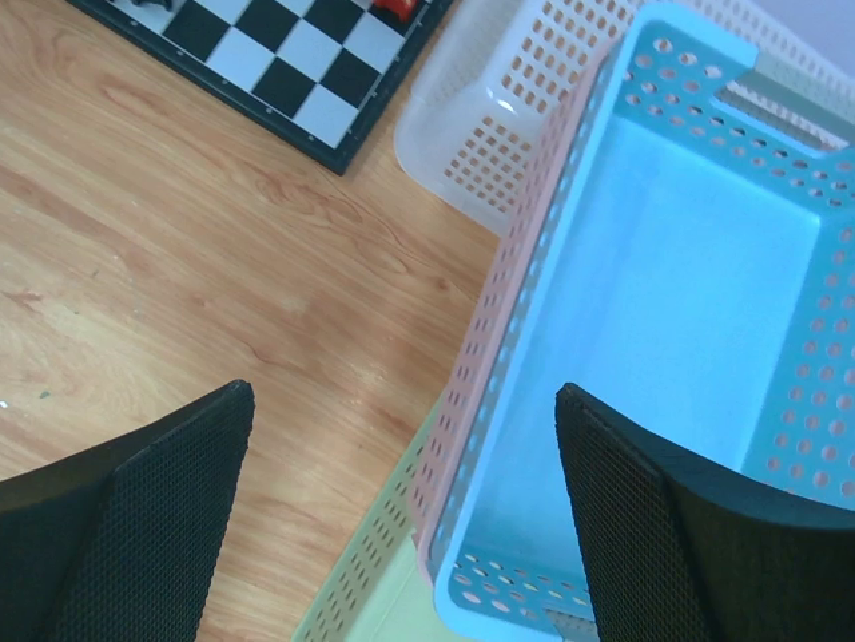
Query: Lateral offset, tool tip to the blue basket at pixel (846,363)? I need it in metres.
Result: Right by 0.246 m
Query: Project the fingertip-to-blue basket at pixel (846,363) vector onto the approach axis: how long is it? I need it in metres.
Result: Approximately 0.110 m
